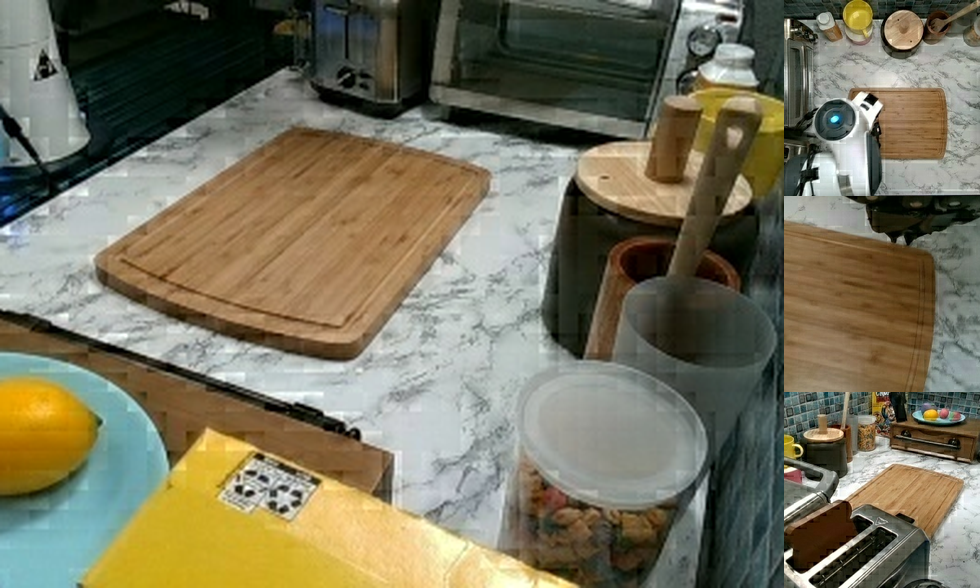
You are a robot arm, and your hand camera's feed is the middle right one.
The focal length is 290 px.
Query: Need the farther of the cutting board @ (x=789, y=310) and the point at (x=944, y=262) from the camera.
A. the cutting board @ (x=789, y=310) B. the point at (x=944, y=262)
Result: B. the point at (x=944, y=262)
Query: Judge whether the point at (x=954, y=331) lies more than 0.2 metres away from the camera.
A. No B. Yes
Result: B. Yes
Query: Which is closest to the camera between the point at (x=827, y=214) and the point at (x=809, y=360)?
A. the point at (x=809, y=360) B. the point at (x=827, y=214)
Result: A. the point at (x=809, y=360)
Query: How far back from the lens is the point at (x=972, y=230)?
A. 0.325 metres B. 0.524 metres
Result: B. 0.524 metres
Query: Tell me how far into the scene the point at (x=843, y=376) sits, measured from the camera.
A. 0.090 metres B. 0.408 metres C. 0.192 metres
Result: B. 0.408 metres
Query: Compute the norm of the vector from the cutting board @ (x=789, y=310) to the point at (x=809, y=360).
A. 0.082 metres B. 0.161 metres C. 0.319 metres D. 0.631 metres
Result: A. 0.082 metres
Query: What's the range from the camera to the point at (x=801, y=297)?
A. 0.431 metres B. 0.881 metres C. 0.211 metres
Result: A. 0.431 metres
